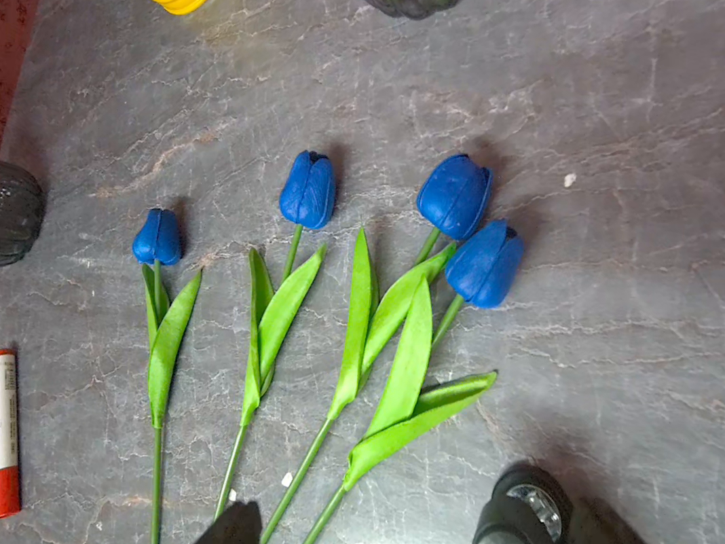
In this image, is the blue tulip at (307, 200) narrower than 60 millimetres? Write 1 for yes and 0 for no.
1

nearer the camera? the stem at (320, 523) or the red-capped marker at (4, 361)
the stem

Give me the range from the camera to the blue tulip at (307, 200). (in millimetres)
286 millimetres

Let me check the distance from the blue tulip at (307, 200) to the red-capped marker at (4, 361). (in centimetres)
38.1 centimetres

